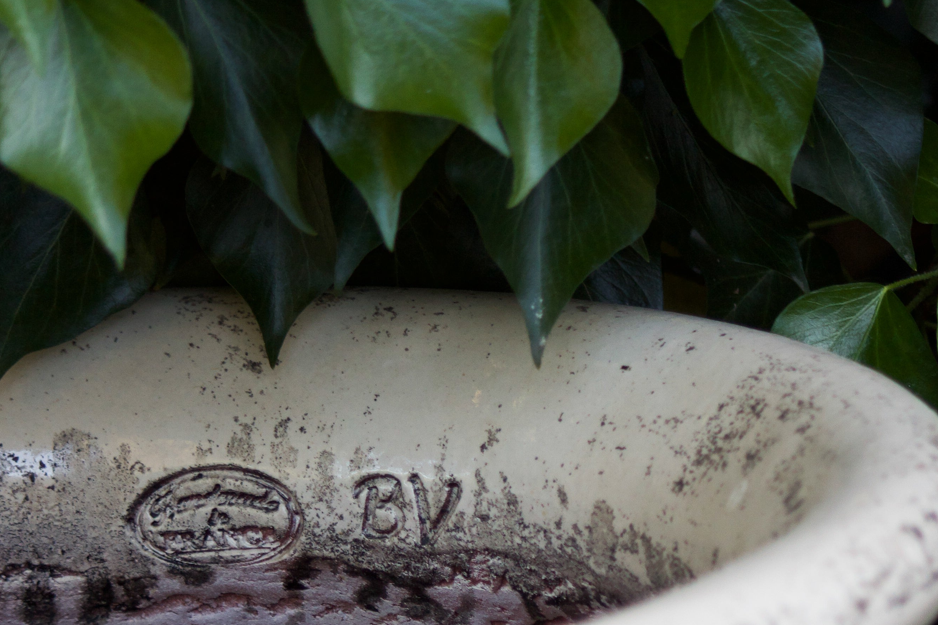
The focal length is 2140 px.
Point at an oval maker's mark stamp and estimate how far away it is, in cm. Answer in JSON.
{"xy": [217, 515], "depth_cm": 73.3}
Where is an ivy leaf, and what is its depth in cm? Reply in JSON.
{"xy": [85, 103], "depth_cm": 54.8}
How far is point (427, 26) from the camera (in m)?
0.583
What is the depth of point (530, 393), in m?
0.699
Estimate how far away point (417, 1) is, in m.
0.585
